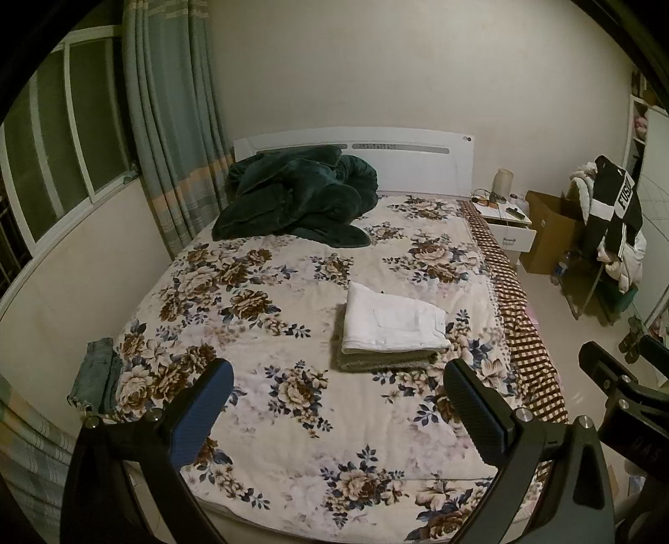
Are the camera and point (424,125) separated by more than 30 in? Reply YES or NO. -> YES
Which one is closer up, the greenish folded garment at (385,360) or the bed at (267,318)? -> The greenish folded garment
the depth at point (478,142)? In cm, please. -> 141.6 cm
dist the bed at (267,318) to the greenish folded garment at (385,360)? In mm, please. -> 429 mm
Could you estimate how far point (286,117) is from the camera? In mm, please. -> 1531 mm
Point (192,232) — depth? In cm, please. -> 143.9 cm
